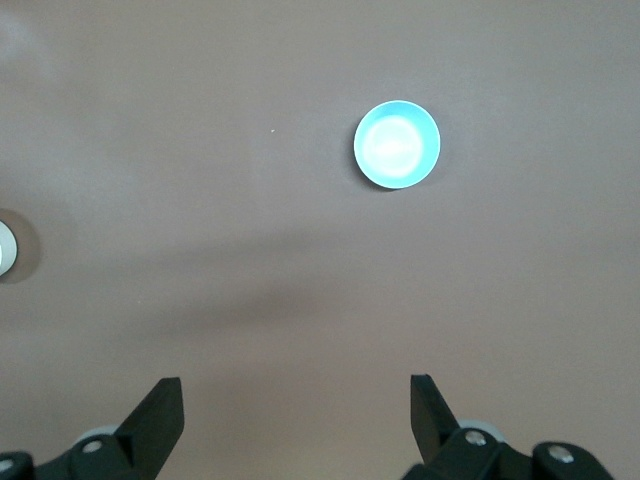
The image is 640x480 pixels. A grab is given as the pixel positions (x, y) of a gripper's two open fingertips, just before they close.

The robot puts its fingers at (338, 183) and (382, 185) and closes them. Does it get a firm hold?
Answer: No

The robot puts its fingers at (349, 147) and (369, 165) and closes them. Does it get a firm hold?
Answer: No

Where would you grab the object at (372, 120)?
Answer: [[367, 106], [381, 127]]

